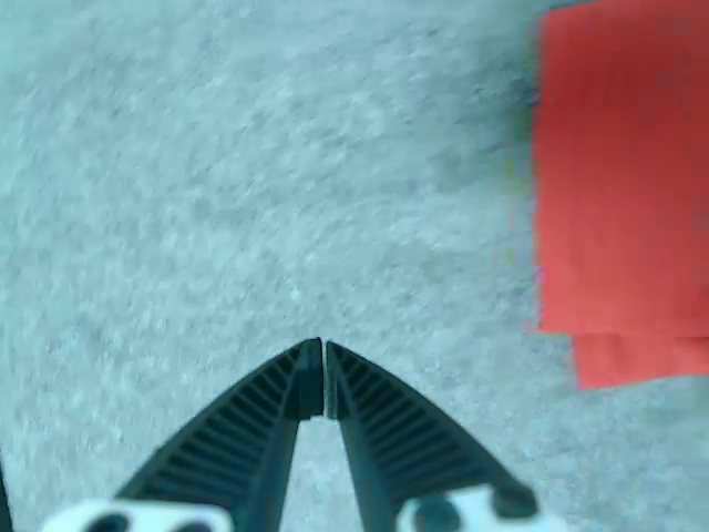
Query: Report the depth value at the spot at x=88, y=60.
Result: 282 millimeters
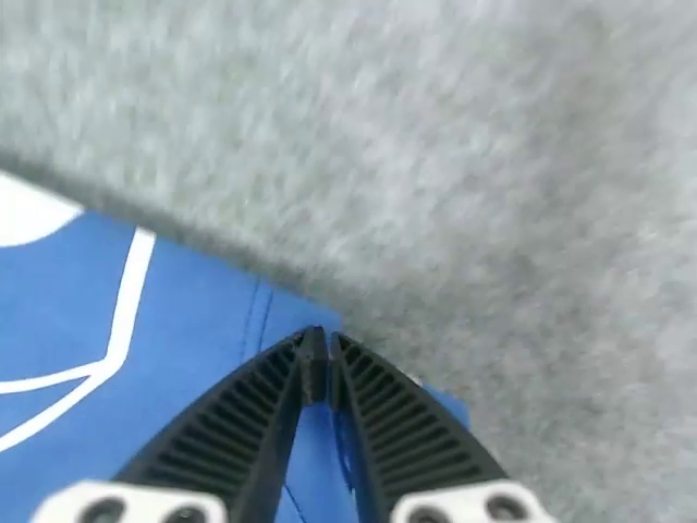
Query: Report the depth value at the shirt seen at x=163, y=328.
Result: 130 millimeters
